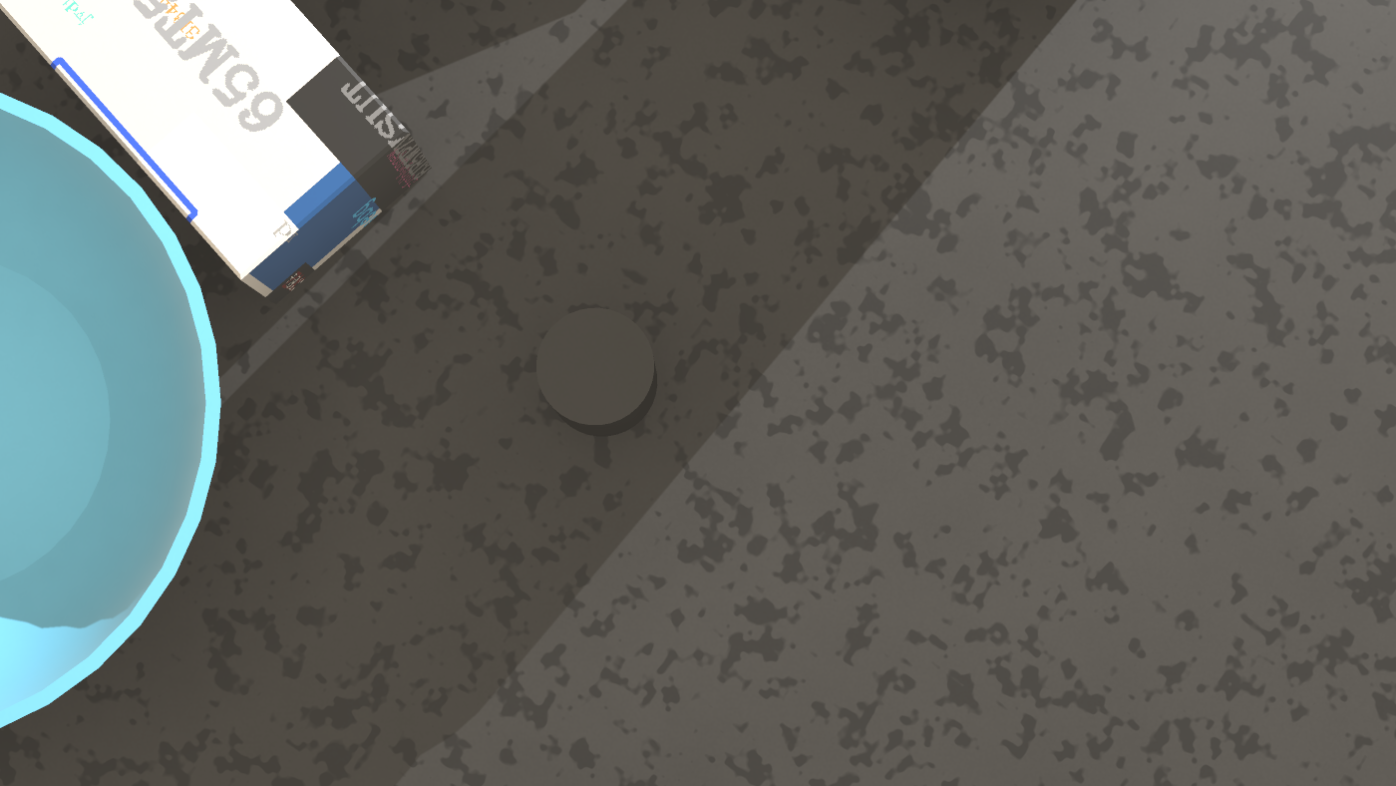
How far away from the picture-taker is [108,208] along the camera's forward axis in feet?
1.51

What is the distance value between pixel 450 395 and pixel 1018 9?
151 millimetres

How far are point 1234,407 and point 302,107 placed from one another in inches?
8.21

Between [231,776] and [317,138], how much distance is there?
0.14m

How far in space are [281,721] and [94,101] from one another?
0.14 metres

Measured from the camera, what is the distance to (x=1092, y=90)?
492 mm

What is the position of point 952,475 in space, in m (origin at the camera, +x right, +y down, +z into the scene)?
(0.055, 0.018, 0.484)

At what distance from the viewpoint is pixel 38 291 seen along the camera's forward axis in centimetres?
48.4

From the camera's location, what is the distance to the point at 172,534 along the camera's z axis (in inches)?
17.66

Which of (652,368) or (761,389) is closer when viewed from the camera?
(652,368)

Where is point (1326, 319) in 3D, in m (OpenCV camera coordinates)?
(0.137, -0.016, 0.487)

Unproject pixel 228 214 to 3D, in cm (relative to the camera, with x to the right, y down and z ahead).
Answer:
(-9.5, -3.6, 45.0)

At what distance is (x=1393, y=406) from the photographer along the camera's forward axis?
0.48m

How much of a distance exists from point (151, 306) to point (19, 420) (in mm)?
42

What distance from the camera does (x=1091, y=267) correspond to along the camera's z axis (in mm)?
488

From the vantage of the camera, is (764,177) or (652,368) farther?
(764,177)

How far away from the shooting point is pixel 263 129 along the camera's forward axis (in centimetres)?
45.2

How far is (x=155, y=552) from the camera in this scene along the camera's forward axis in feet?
1.49

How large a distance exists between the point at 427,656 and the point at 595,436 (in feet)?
0.20

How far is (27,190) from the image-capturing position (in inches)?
18.54
